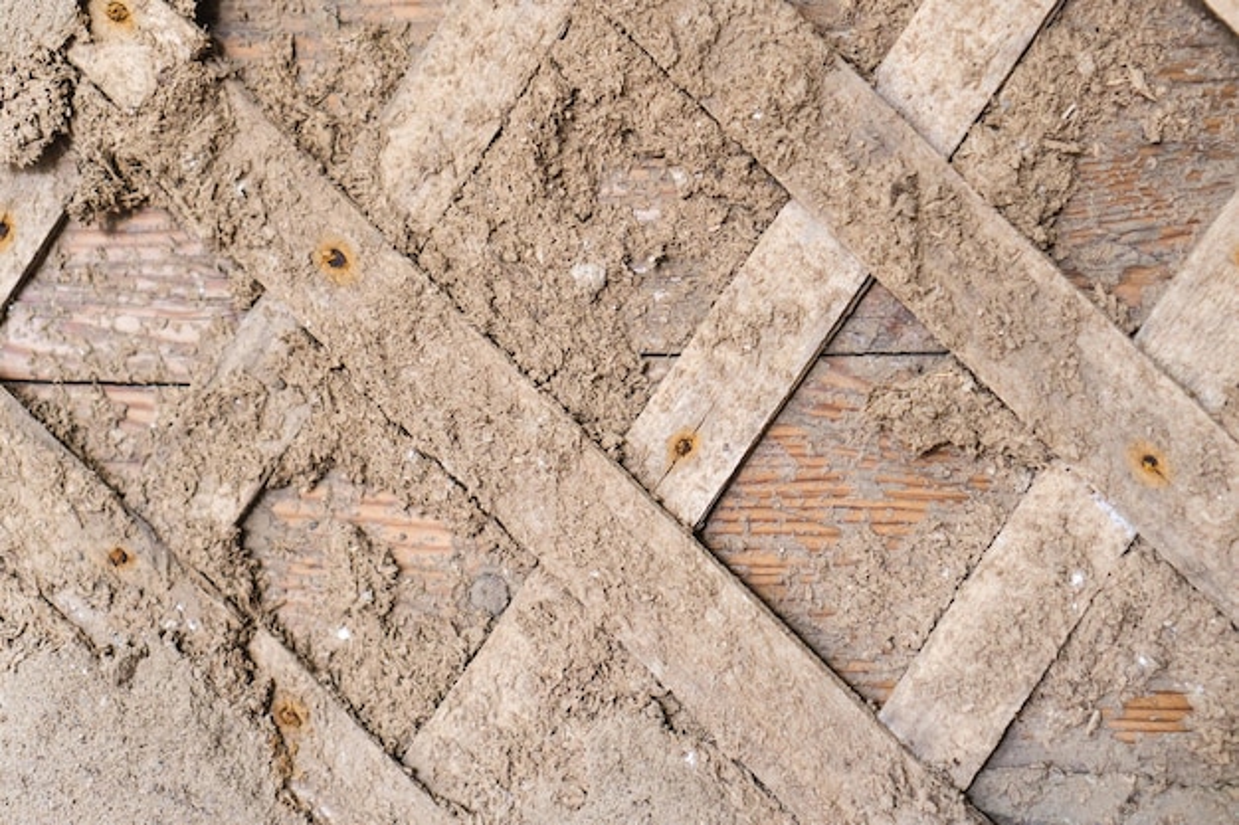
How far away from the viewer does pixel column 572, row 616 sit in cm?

43.3 cm

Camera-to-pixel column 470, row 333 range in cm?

42.9 cm

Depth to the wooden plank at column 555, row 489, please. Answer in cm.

42.9 cm

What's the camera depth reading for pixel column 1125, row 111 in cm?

41.9 cm

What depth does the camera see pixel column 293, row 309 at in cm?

43.5 cm

